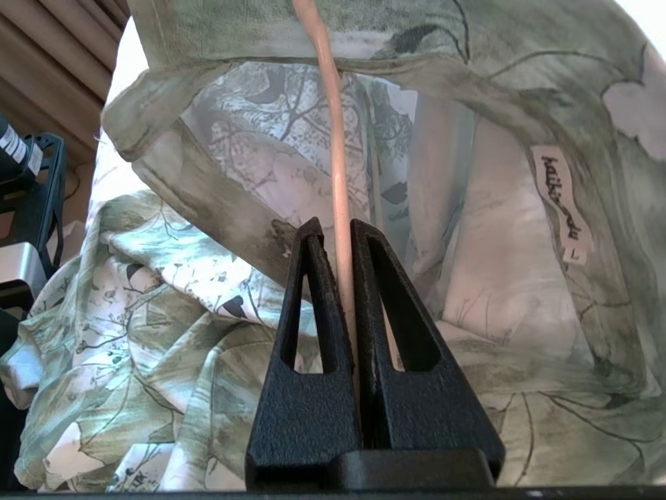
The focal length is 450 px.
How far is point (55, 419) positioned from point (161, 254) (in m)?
0.145

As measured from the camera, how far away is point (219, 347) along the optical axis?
0.989 feet

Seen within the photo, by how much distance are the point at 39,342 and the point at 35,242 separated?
0.149 m

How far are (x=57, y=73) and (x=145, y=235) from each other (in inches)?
45.47

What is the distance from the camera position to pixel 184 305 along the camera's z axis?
324 mm

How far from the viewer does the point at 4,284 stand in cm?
45.5

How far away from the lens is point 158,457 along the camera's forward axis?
0.268 meters

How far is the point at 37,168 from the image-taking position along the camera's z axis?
563 mm

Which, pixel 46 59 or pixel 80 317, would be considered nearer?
pixel 80 317

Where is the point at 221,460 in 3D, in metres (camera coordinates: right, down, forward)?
(-0.065, 0.123, 0.256)

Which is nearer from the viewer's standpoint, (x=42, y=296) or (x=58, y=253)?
(x=42, y=296)

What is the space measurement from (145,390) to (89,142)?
1392 mm

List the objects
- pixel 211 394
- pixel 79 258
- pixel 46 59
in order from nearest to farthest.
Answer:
pixel 211 394, pixel 79 258, pixel 46 59

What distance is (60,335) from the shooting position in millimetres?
398

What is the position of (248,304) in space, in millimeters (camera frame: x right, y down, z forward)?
(-55, 35, 286)

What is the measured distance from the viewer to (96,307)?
0.368 meters

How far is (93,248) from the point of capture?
15.28 inches
